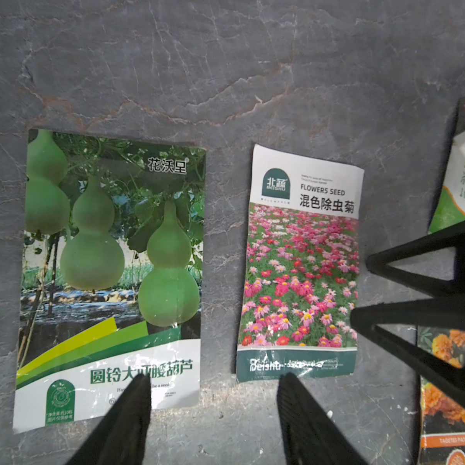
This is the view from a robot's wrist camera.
Weighing the pink flower-field packet near x=298, y=274 against the gourd seed packet near x=110, y=274, the one closer to the hand is the gourd seed packet.
